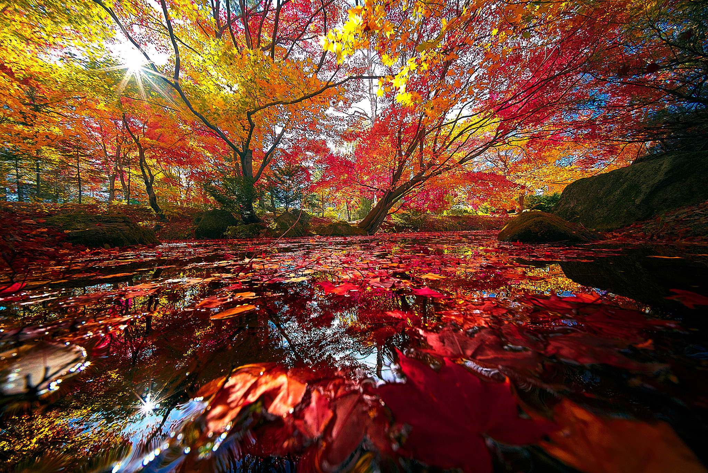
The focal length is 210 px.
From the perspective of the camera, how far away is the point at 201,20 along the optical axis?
5.34 metres

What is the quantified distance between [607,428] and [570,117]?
246 inches

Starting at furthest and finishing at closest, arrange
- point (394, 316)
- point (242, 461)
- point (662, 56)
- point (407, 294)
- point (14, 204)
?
1. point (14, 204)
2. point (662, 56)
3. point (407, 294)
4. point (394, 316)
5. point (242, 461)

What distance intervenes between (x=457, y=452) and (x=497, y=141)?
225 inches

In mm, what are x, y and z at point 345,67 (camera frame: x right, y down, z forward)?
(-324, -6196, 7754)

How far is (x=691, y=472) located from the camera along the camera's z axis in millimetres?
292

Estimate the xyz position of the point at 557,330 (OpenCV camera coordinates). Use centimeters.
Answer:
(63, 29, 66)

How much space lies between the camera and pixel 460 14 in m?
2.97

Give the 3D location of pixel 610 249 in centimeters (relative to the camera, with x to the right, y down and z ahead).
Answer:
(270, 14, 222)

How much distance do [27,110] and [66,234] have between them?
6.63 m

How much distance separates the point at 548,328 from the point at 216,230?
6540mm

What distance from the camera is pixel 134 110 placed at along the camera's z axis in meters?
5.92

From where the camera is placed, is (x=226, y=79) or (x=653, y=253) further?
(x=226, y=79)

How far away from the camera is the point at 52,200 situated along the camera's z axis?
366 inches

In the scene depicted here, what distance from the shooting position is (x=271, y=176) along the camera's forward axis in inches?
269

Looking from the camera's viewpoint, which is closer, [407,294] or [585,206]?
[407,294]

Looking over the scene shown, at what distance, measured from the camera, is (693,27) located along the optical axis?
3.12m

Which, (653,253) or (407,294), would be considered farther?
(653,253)

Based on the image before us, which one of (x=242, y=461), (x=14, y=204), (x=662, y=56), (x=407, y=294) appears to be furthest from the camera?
(x=14, y=204)

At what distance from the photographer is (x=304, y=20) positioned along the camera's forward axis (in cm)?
688

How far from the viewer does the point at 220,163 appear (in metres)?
9.06

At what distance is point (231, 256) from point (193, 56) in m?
5.68

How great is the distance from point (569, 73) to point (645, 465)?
567cm
